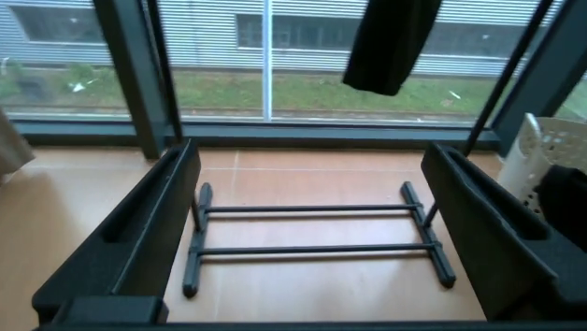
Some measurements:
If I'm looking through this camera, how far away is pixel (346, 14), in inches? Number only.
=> 42.0
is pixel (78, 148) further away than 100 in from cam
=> no
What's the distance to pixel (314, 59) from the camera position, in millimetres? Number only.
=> 1156
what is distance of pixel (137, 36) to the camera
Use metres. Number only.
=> 0.958
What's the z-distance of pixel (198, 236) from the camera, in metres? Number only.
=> 0.894
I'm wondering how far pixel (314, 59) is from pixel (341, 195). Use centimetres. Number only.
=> 52.1
